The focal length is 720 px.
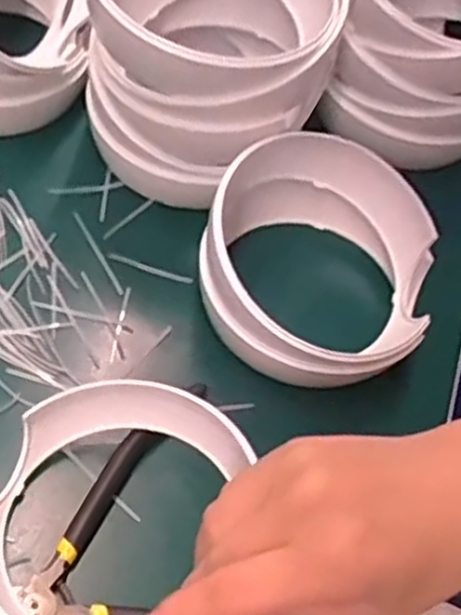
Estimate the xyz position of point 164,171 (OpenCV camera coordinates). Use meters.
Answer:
(-0.035, -0.067, 0.391)

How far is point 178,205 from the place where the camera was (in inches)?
16.18

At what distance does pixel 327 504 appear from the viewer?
21.9 centimetres

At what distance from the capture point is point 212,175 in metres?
0.390

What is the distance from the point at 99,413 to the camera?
30.3 cm

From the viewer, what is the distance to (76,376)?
1.128 ft

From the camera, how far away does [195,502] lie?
1.043 ft

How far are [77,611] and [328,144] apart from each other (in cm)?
25.5

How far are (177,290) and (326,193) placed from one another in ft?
0.309

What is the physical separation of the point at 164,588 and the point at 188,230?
19.7cm

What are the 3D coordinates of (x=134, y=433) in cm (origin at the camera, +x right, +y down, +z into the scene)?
(-4.3, 5.6, 32.0)

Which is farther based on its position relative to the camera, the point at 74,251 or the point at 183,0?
the point at 183,0

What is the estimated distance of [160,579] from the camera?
0.970ft

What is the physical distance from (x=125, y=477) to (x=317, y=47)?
0.208 meters

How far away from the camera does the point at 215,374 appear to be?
1.201 ft

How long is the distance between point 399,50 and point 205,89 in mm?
115

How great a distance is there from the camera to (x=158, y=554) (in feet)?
0.991

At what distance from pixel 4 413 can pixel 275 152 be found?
18.5cm

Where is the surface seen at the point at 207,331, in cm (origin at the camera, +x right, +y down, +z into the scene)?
(-1.2, 1.3, 37.5)
